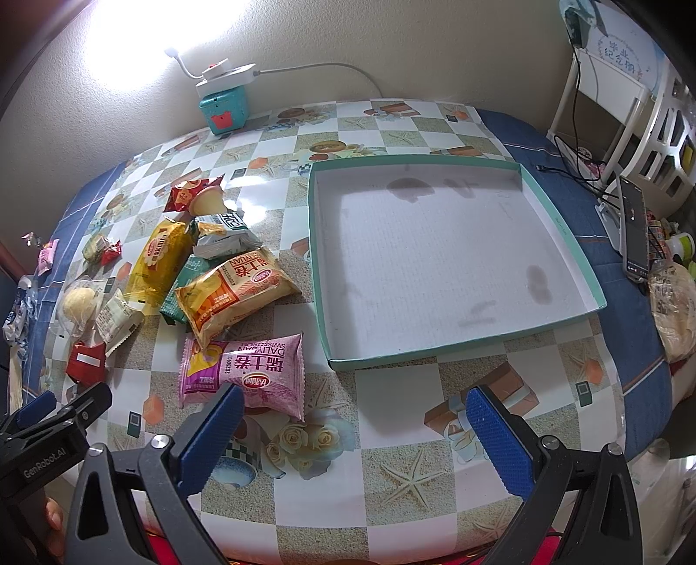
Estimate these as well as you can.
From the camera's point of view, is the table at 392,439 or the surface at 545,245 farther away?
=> surface at 545,245
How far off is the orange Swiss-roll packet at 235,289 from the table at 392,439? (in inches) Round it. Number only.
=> 6
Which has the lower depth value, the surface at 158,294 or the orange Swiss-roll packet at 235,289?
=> orange Swiss-roll packet at 235,289
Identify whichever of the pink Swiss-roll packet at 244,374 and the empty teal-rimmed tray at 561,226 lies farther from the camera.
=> empty teal-rimmed tray
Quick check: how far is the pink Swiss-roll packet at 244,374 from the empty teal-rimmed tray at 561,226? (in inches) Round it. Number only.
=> 14
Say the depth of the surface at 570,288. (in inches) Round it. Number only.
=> 9
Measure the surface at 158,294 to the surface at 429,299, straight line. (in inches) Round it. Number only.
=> 10
